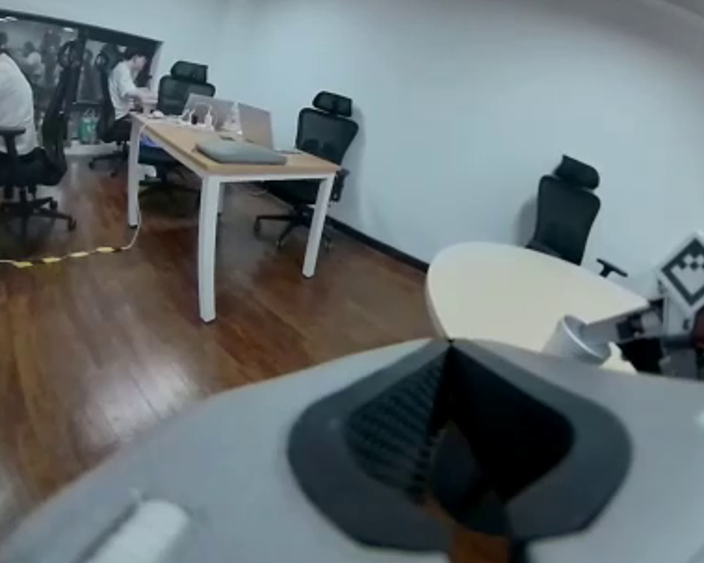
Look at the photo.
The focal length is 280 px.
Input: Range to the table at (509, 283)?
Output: 67.2 cm or so.
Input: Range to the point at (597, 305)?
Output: 62.7 cm or so.
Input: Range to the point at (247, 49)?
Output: 239.9 cm or so.
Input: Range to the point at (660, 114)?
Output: 81.6 cm or so.
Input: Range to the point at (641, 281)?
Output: 125.8 cm or so.
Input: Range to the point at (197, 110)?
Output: 133.3 cm or so.
